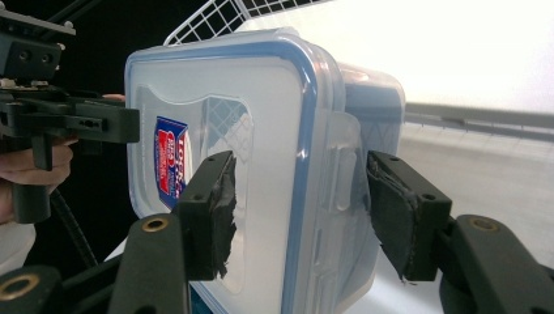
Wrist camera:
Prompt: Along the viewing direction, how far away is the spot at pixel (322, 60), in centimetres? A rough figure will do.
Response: About 8 cm.

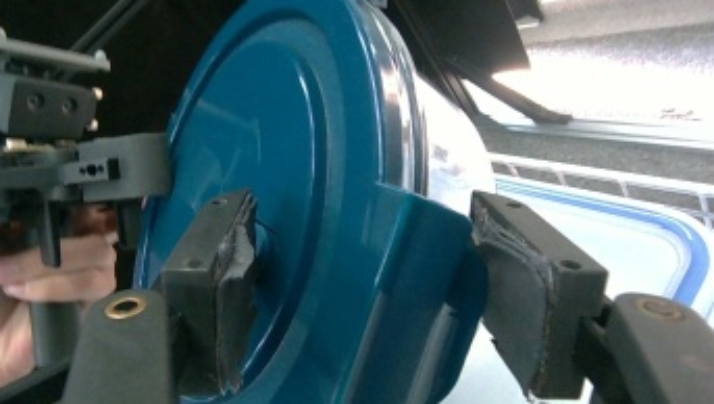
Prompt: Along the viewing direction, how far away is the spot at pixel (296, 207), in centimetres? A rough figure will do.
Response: About 10 cm.

